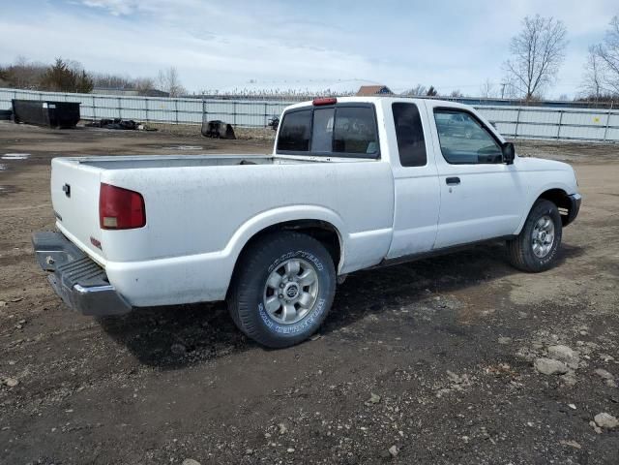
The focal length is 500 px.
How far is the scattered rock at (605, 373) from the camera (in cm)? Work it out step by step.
Endpoints: (595, 369), (613, 379)
Actual span ≈ 13.9 cm
Span in the image = √((613 − 595)² + (379 − 369)²) = 21 px
Distance = focal length × actual span / span in the image = 500 × 13.9 / 21 = 331.0 cm
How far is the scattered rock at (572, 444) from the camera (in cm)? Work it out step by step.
Endpoints: (561, 441), (581, 447)
Actual span ≈ 11.5 cm
Span in the image = √((581 − 561)² + (447 − 441)²) = 21 px
Distance = focal length × actual span / span in the image = 500 × 11.5 / 21 = 273.8 cm
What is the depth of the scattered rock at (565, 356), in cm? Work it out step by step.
Endpoints: (548, 347), (579, 362)
Actual span ≈ 25.7 cm
Span in the image = √((579 − 548)² + (362 − 347)²) = 34 px
Distance = focal length × actual span / span in the image = 500 × 25.7 / 34 = 377.9 cm
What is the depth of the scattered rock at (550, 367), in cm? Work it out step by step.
Endpoints: (533, 364), (568, 370)
Actual span ≈ 24.9 cm
Span in the image = √((568 − 533)² + (370 − 364)²) = 36 px
Distance = focal length × actual span / span in the image = 500 × 24.9 / 36 = 345.8 cm
